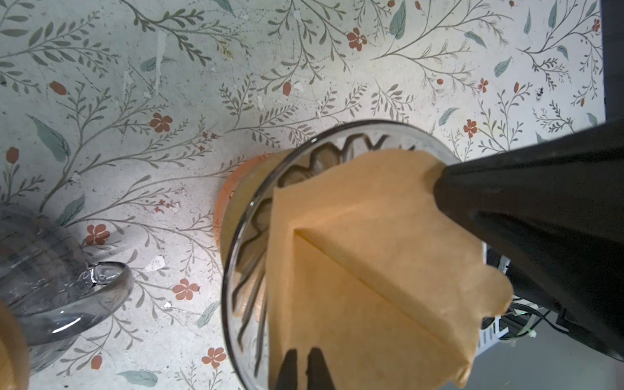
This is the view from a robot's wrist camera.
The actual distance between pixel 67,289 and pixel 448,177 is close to 21.3 centimetres.
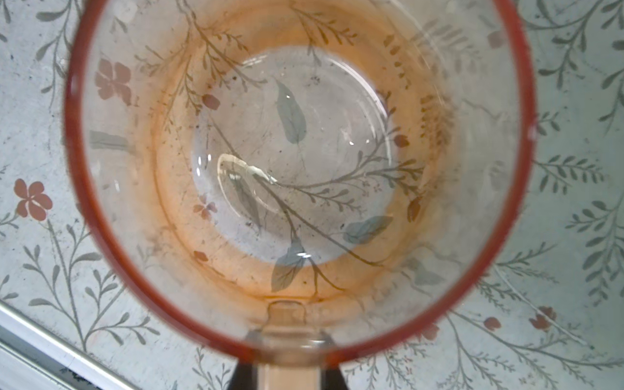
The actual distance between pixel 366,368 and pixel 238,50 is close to 15.6 centimetres.
